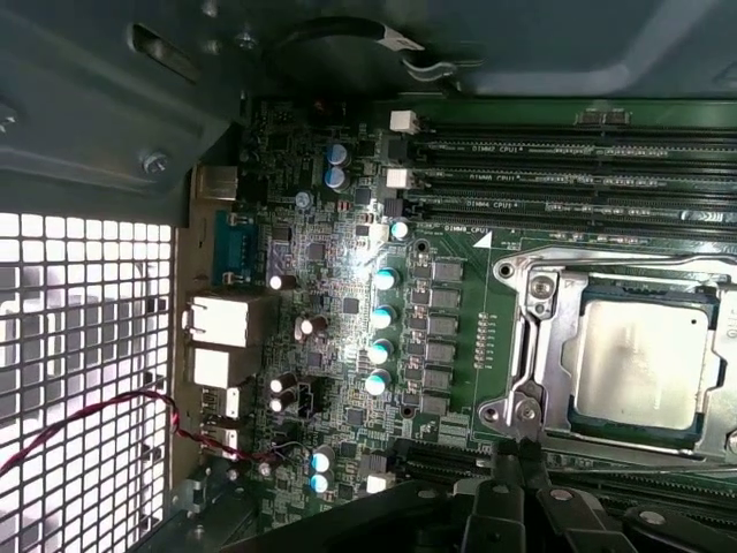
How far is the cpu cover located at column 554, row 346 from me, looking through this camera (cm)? roughly 16.2 cm
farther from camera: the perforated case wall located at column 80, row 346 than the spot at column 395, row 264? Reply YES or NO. NO
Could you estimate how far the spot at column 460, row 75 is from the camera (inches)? roughly 6.3 in
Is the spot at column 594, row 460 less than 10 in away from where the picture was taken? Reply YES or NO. YES
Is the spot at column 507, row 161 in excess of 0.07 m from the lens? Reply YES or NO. YES
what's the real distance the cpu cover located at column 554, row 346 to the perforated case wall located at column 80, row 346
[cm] roughly 15.2 cm
